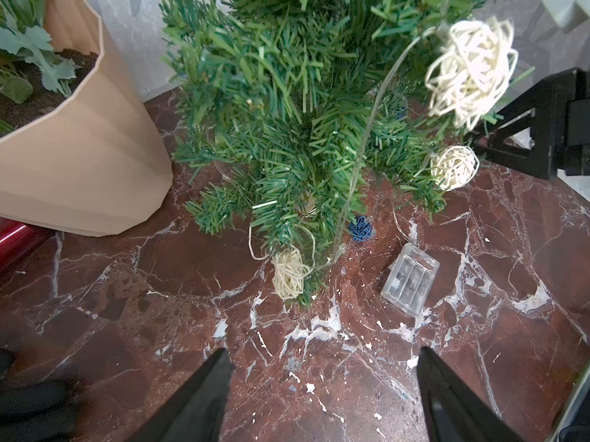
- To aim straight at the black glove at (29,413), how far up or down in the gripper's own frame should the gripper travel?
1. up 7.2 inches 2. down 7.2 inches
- 2
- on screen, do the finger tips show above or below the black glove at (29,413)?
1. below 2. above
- 2
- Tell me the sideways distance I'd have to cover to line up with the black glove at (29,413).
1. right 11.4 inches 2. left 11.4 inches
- 2
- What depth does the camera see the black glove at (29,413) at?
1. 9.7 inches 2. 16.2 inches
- 1
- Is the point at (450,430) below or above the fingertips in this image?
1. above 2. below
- 2
